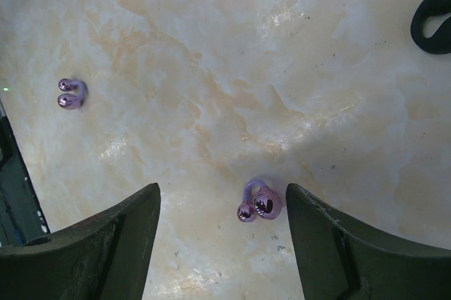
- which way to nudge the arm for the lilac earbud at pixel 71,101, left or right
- left
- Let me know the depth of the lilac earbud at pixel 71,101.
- about 23.9 centimetres
